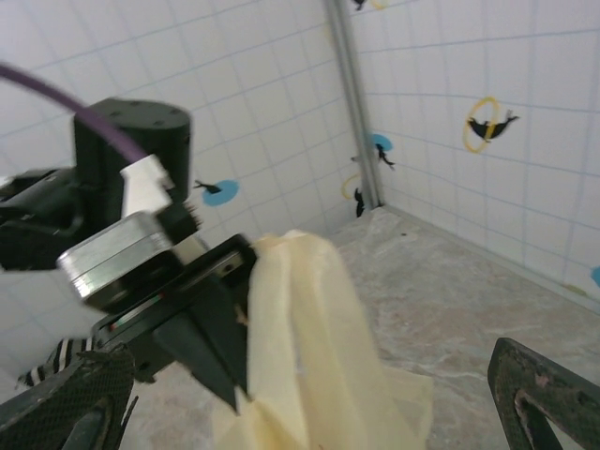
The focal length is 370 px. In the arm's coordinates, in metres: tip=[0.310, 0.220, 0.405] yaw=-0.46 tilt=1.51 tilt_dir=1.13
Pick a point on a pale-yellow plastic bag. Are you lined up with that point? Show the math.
Pale-yellow plastic bag: at (344, 402)
Spot straight below the gripper: below the image
Offset right in the image ≈ -0.002 m
Offset up in the image ≈ 0.027 m
Image right, in the arm's axes = (cos(yaw), sin(yaw)) = (cos(-0.46), sin(-0.46)) = (0.896, -0.444)
Image up, in the arm's axes = (-sin(yaw), cos(yaw)) = (0.444, 0.896)
Move = offset right × image right + offset up × image up = -0.002 × (0.896, -0.444) + 0.027 × (0.444, 0.896) = (0.010, 0.025) m
Target = tip + move = (0.310, 0.220) + (0.010, 0.025) = (0.320, 0.245) m
Distance to move = √(0.010² + 0.025²) = 0.027 m
Lined up (within 0.02 m)? 0.027 ≥ 0.02, so no
